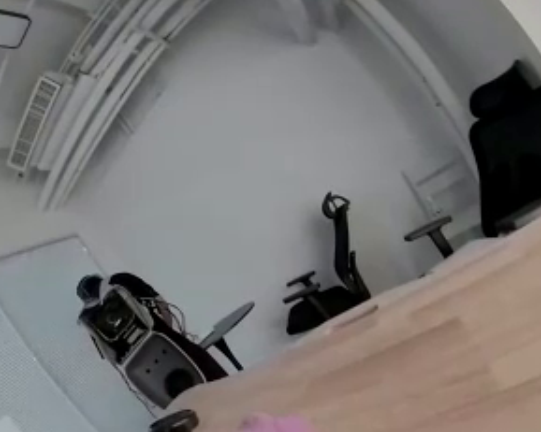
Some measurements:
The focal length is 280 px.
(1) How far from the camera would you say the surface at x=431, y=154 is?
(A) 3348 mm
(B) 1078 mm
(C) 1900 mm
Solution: (C)
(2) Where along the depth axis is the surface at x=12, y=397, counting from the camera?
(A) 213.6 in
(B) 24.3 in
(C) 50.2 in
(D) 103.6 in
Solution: (C)
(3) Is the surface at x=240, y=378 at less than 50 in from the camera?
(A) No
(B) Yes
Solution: (B)
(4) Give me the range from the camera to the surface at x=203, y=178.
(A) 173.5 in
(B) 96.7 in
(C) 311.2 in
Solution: (B)
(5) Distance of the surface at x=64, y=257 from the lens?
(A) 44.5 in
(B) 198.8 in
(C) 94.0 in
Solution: (C)
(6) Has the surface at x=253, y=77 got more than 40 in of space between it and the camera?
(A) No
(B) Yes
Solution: (B)
